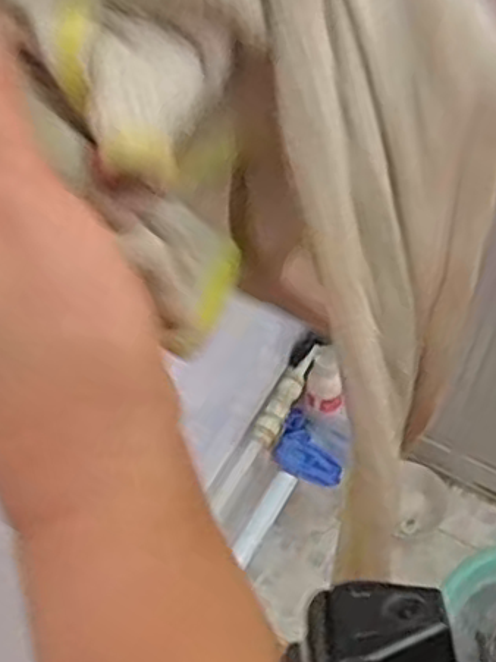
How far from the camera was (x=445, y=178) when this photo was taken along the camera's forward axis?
0.779 feet

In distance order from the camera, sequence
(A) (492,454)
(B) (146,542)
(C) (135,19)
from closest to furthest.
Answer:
1. (B) (146,542)
2. (C) (135,19)
3. (A) (492,454)

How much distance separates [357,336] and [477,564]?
3.665 ft

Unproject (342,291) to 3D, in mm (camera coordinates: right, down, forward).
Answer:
(27, -11, 242)

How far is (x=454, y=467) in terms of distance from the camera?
140.8cm

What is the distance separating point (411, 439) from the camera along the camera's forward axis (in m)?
1.408

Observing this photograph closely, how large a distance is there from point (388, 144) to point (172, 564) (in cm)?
12.4

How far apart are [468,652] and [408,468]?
30.3 cm

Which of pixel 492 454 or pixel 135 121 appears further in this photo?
pixel 492 454

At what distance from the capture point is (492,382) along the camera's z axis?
55.24 inches

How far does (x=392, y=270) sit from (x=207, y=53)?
0.078 metres

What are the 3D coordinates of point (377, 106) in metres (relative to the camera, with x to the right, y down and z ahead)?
(0.035, -0.060, 0.231)

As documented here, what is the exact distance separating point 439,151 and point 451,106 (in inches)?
0.50

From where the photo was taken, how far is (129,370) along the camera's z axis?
17.9 cm

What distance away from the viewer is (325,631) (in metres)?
0.218

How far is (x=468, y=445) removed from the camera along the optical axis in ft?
4.516

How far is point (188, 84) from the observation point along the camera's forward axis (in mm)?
211

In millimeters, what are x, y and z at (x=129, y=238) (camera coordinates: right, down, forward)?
(-28, -22, 210)

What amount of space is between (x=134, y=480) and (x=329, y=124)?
0.109m

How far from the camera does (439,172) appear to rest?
0.237 meters

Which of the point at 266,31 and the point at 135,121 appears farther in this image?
the point at 266,31

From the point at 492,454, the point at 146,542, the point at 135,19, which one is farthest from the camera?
the point at 492,454

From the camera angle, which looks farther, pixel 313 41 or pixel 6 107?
pixel 313 41
